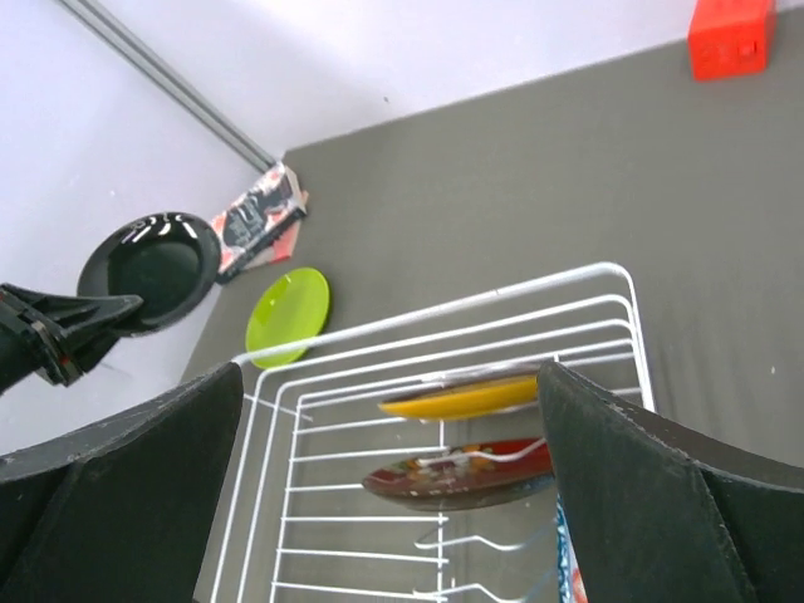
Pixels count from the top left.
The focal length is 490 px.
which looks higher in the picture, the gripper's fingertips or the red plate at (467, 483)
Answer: the gripper's fingertips
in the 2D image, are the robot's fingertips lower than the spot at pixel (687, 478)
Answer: no
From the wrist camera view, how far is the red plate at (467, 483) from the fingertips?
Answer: around 18.0 centimetres
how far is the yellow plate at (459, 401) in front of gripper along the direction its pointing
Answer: around 8.7 centimetres
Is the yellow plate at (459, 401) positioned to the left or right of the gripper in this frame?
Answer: right
